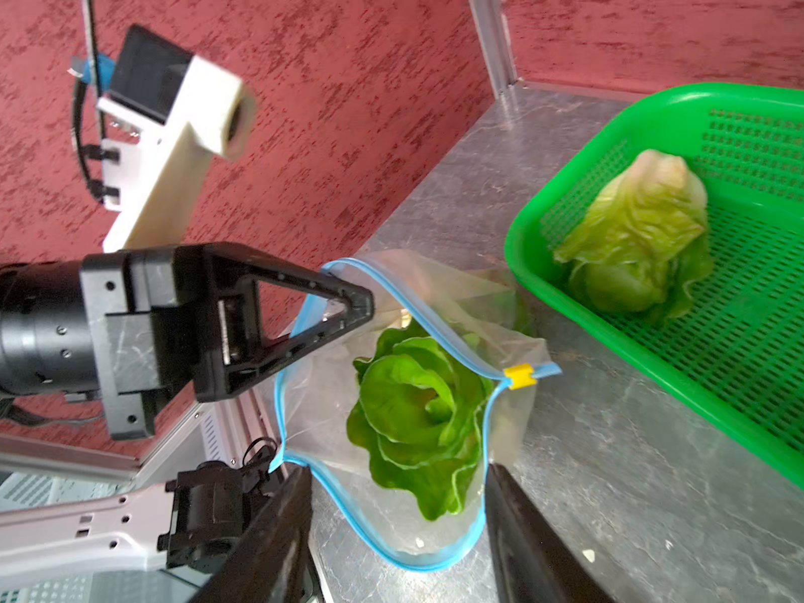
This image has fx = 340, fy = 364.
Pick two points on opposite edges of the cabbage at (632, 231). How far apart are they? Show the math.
Actual size ≈ 12.6 cm
Opposite edges: (594, 201), (696, 281)
Size in pixels = sqrt((696 - 594)^2 + (281 - 201)^2) = 130 px
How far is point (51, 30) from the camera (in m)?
0.35
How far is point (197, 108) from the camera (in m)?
0.14
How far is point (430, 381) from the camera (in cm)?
22.6
